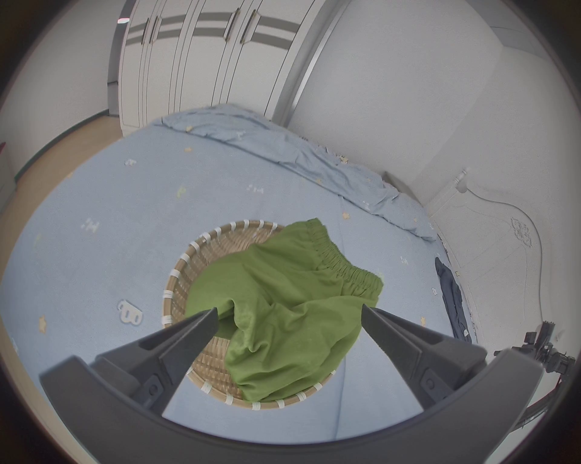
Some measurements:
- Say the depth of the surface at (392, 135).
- About 122.6 centimetres.
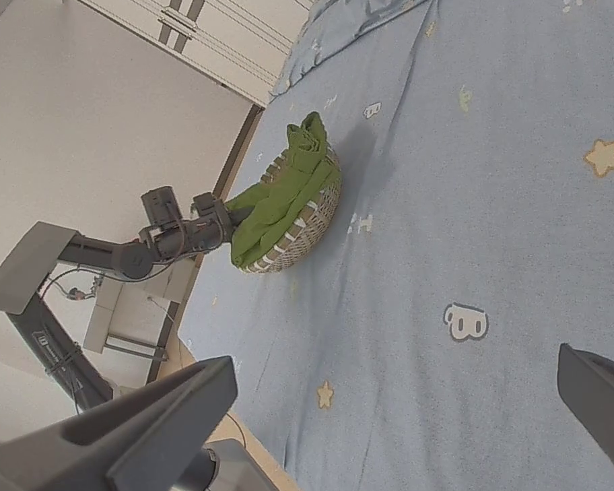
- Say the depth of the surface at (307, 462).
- About 44.1 centimetres.
